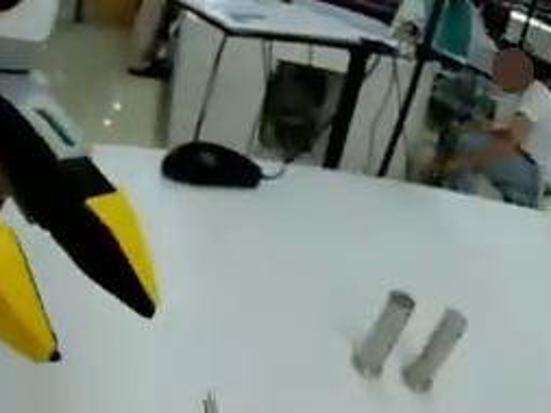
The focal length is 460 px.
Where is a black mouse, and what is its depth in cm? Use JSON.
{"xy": [197, 161], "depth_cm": 47.9}
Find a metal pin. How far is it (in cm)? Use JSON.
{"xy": [371, 353], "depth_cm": 30.1}
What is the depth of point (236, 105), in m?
1.951
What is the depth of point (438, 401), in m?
0.297
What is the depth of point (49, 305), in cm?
31.2
